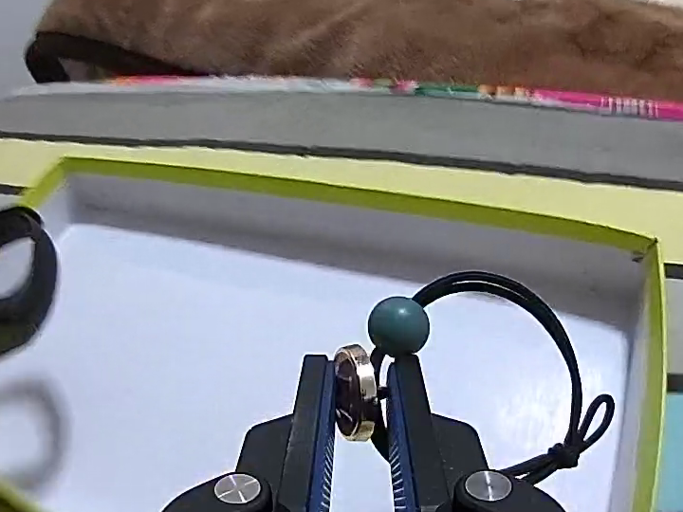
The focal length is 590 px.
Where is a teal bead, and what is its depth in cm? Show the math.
Location: (399, 324)
Endpoints: (368, 327), (429, 327)
Span in pixels = 429 − 368 = 61 px
Physical span ≈ 1.3 cm
Depth = focal length × physical span / span in pixels = 590 × 1.3 / 61 = 12.6 cm
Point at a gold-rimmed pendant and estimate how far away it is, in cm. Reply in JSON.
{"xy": [357, 393], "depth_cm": 11.5}
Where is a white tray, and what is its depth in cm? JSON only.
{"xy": [208, 294], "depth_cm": 23.5}
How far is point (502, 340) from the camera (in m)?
0.198
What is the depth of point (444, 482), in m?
0.078
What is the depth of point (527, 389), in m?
0.182
